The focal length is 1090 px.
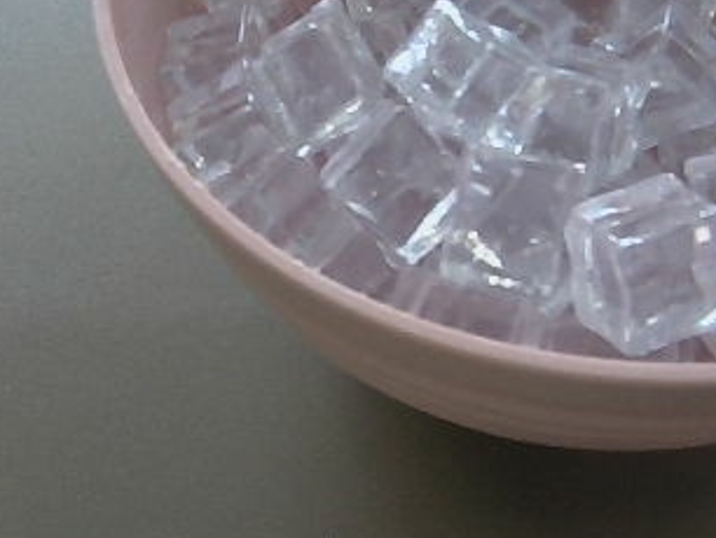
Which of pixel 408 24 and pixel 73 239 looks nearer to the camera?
pixel 408 24

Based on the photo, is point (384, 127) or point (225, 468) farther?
point (225, 468)

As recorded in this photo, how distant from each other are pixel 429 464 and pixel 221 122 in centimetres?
9.4

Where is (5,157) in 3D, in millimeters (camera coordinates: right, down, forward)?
(-103, -32, 311)

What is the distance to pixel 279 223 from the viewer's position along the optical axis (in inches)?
8.20

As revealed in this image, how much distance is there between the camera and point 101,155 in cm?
31.0

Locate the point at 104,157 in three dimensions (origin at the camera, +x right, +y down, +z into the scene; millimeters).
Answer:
(-73, -32, 310)

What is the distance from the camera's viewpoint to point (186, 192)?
0.589 feet

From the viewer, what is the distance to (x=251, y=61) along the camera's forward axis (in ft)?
0.733

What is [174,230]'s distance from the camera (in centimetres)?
29.5

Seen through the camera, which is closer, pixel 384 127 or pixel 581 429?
pixel 581 429

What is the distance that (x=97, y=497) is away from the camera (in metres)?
0.254

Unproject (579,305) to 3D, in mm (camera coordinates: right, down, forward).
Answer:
(38, 6, 190)

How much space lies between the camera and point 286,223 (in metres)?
0.208

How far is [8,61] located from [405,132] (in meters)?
0.170

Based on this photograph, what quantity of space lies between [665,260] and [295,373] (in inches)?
4.29

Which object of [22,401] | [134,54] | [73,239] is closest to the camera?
[134,54]

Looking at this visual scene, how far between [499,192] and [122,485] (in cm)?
11.6

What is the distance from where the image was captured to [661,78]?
0.229 metres

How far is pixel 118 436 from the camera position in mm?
262

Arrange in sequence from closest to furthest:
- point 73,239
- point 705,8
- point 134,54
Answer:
1. point 134,54
2. point 705,8
3. point 73,239

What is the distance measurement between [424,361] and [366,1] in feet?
0.386

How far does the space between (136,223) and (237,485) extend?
0.083 metres
